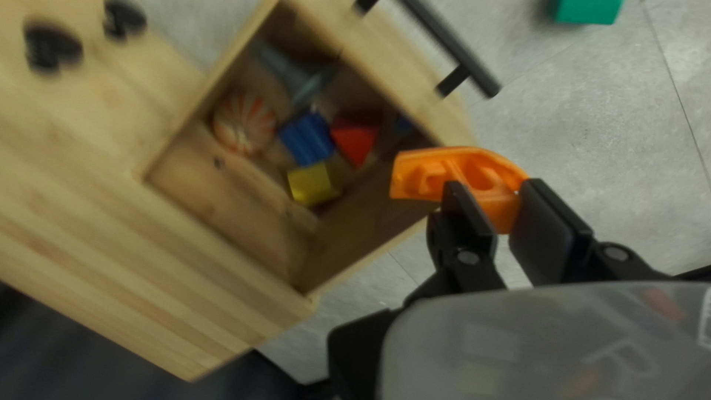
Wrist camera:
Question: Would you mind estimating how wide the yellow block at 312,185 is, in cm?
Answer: Around 4.0 centimeters.

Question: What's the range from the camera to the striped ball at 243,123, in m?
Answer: Around 0.344 meters.

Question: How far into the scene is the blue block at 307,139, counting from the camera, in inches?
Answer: Around 13.4 inches.

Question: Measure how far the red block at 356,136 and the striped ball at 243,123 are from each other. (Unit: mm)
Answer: Around 100 millimeters.

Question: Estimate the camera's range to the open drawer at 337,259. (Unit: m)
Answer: Around 0.307 meters.

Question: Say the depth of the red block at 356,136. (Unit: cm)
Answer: Around 32.4 centimeters.

